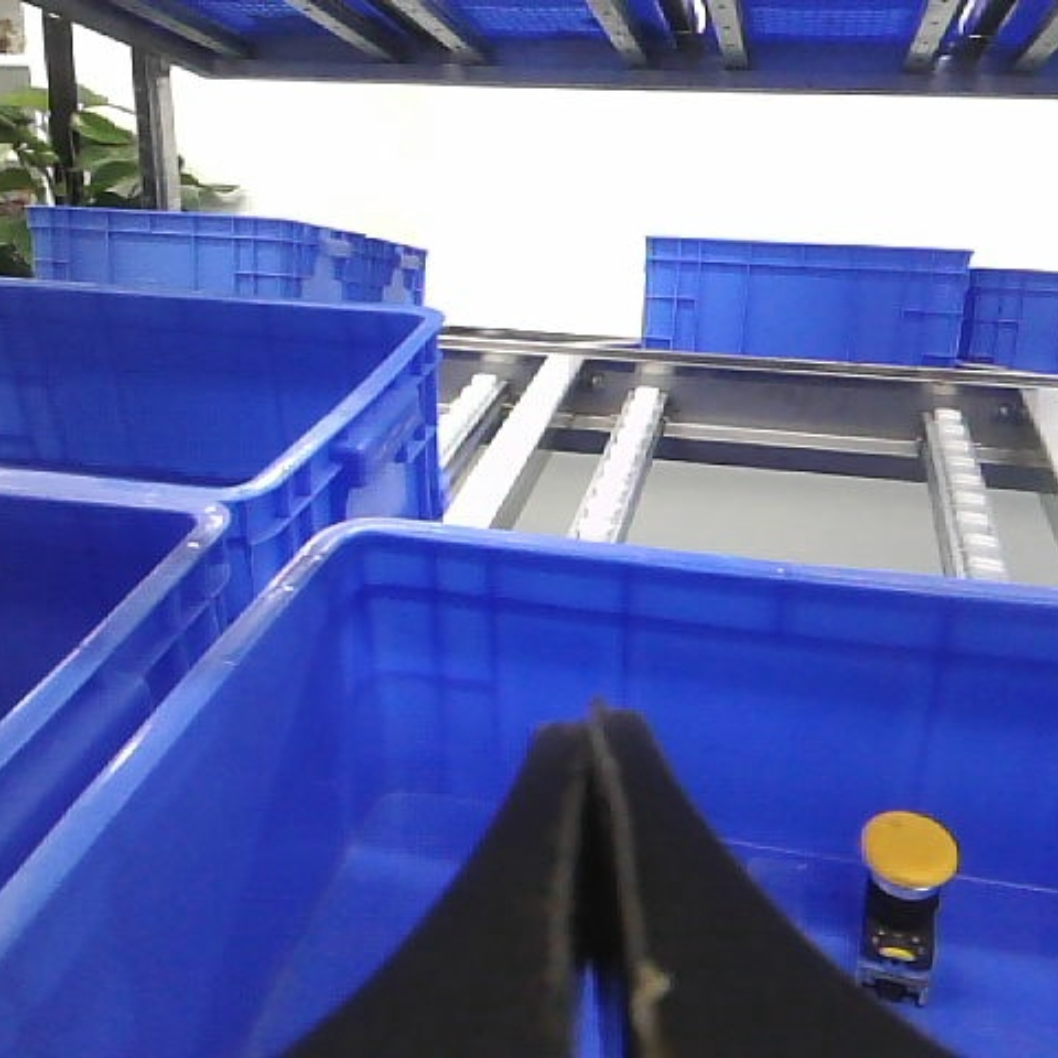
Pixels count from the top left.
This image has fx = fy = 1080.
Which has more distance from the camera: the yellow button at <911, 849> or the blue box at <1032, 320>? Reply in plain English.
Between the blue box at <1032, 320> and the yellow button at <911, 849>, the object deeper in the scene is the blue box.
